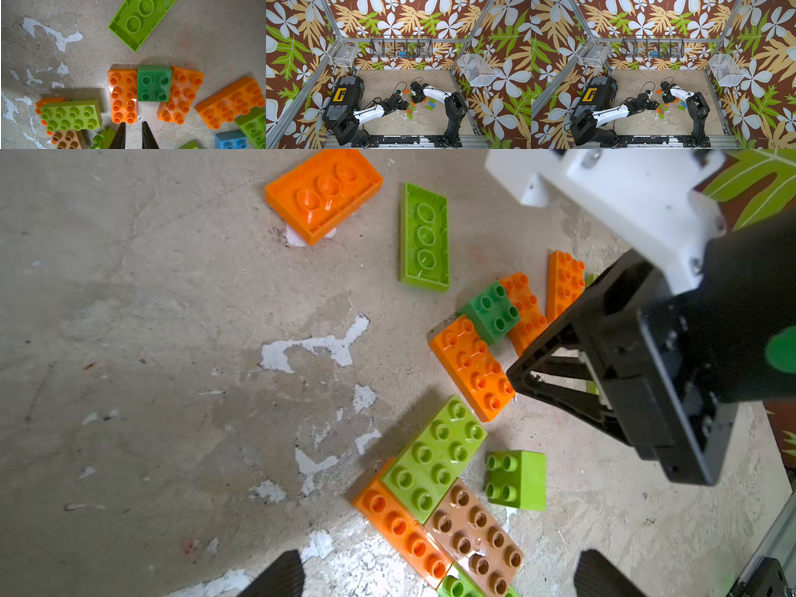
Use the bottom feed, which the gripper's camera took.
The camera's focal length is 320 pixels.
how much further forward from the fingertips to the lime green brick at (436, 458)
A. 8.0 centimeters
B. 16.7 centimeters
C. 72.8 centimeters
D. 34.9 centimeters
A
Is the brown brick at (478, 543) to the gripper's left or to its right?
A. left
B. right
B
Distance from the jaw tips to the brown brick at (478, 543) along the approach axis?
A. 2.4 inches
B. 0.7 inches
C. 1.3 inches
A
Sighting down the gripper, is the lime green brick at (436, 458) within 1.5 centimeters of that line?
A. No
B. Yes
A
